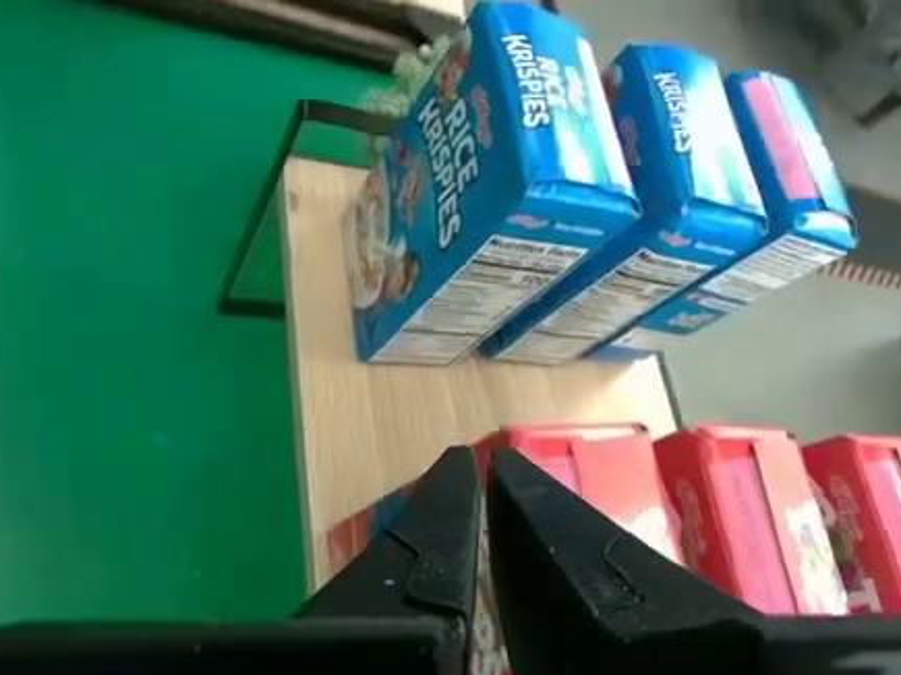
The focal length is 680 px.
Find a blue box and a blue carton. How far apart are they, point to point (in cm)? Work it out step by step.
Blue box: pixel (812, 224), depth ≈ 23.7 cm
Blue carton: pixel (496, 195), depth ≈ 19.2 cm
Difference across the image ≈ 11.7 cm
Depth difference = 23.7 - 19.2 = 4.5 cm
Total distance = √(difference across the image² + depth difference²) = √(11.7² + 4.5²) = 12.5 cm
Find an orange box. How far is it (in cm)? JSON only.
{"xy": [595, 456], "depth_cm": 15.0}
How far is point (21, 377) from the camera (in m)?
0.35
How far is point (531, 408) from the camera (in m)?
0.31
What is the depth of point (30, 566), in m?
0.32
